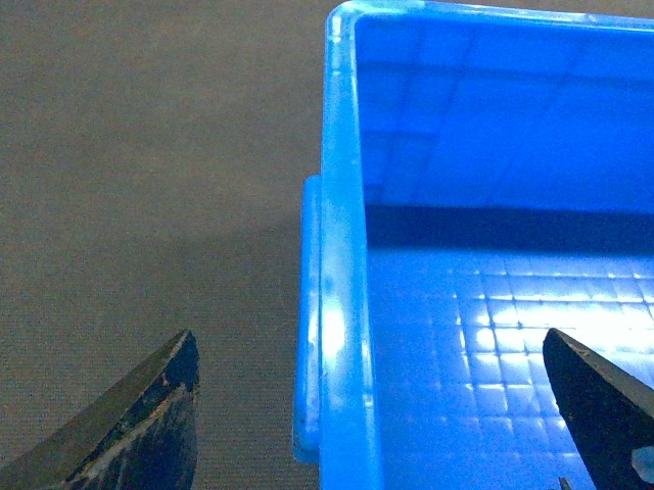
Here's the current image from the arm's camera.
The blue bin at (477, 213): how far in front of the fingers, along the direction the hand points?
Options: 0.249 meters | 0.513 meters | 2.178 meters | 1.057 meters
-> 0.249 meters
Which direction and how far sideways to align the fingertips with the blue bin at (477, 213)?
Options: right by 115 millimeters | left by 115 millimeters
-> right by 115 millimeters
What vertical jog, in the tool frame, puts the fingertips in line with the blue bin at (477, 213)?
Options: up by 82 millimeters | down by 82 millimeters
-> down by 82 millimeters
